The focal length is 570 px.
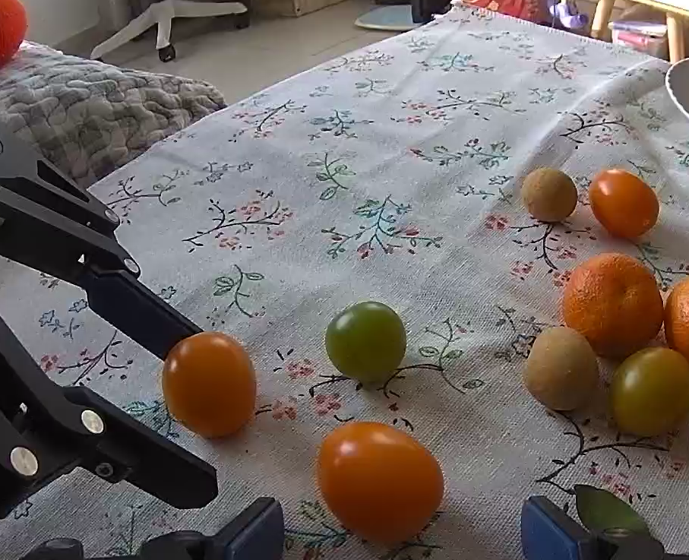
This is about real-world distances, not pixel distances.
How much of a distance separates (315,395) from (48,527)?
0.108 metres

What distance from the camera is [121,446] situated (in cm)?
13.6

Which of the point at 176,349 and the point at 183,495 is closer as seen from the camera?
the point at 183,495

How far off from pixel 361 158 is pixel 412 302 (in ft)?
0.369

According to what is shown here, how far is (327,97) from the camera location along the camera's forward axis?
0.372 meters

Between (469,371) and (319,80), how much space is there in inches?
11.08

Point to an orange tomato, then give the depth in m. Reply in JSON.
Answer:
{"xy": [379, 480], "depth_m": 0.140}

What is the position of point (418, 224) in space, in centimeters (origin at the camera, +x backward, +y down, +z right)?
(-25.2, -2.5, 3.2)

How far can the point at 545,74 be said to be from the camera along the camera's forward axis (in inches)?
14.39

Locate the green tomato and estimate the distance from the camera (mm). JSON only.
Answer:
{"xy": [365, 340], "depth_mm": 187}

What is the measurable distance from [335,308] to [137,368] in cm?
8.3

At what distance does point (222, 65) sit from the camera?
4.909ft

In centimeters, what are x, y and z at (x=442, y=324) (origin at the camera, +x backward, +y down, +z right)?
(-21.1, 1.7, 3.7)

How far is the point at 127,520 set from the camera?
0.165 m

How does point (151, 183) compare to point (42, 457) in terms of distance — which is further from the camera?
point (151, 183)

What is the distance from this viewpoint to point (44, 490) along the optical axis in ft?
0.568

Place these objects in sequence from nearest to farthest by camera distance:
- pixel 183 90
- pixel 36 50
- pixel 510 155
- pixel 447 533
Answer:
1. pixel 447 533
2. pixel 510 155
3. pixel 183 90
4. pixel 36 50

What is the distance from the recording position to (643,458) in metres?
0.156

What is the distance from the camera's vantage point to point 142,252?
27.1 centimetres
